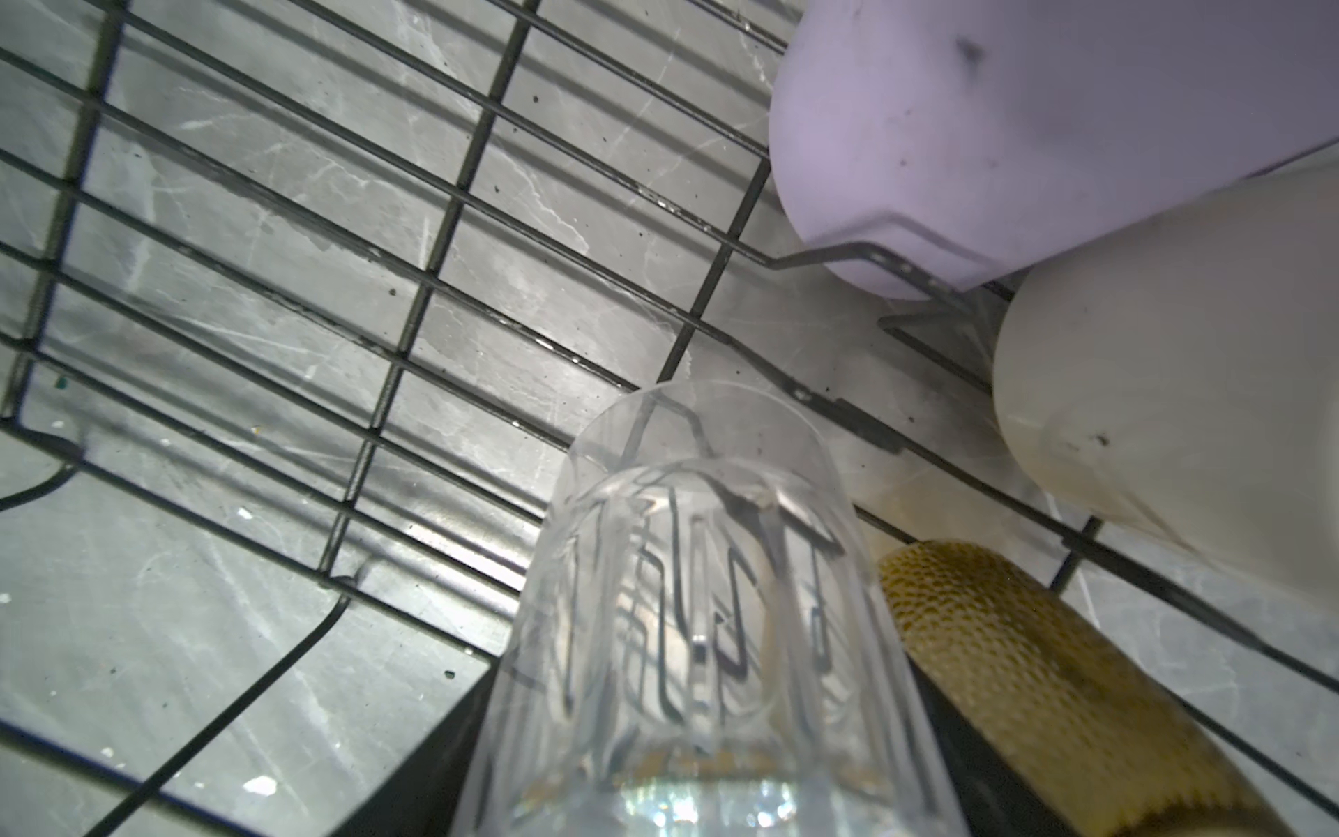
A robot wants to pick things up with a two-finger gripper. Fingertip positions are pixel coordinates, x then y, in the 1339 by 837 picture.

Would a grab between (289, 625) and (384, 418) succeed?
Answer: No

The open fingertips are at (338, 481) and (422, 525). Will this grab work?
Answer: Yes

